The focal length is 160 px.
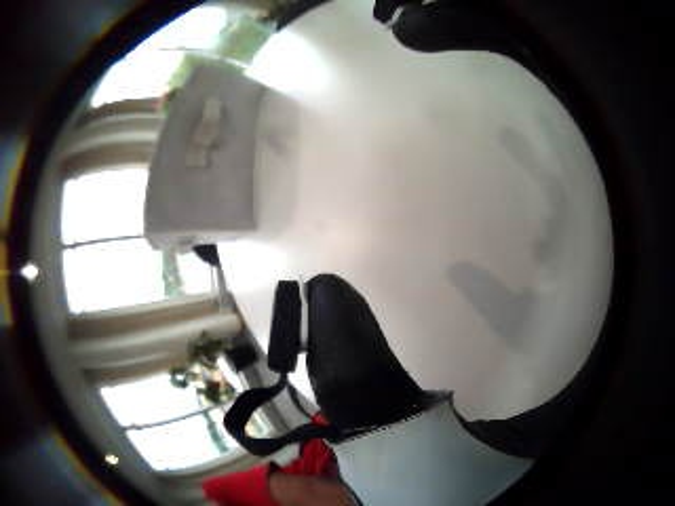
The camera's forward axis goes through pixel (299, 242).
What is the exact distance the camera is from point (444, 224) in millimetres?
74

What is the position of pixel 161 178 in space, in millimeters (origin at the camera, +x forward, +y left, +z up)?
(144, 161, 75)

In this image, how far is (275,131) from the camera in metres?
0.19

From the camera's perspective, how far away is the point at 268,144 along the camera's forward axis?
0.20 metres

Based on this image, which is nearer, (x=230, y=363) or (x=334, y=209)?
(x=334, y=209)

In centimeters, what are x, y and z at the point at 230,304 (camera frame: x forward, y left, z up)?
(216.6, 100.1, -90.3)

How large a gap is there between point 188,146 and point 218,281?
2.32 m

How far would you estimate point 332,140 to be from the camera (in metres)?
0.13

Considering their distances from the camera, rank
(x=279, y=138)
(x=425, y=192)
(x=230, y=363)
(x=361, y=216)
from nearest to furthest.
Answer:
1. (x=425, y=192)
2. (x=361, y=216)
3. (x=279, y=138)
4. (x=230, y=363)

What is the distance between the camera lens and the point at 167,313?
5.360 feet

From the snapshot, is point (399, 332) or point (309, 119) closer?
point (399, 332)

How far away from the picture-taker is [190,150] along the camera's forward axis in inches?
6.52

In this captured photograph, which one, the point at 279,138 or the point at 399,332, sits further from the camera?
the point at 279,138

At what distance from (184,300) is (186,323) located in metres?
0.32

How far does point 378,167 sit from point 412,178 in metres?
0.03

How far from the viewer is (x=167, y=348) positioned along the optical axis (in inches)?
51.78

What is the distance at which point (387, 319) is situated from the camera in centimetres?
9.9

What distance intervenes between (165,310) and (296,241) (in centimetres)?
243.4

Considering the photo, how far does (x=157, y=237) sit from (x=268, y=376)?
2205mm

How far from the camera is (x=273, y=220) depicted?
19.5 centimetres

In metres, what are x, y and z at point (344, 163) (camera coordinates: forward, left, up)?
(0.122, -0.036, 0.064)

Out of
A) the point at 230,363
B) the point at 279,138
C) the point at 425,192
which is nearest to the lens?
the point at 425,192

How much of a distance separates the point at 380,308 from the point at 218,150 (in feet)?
0.84
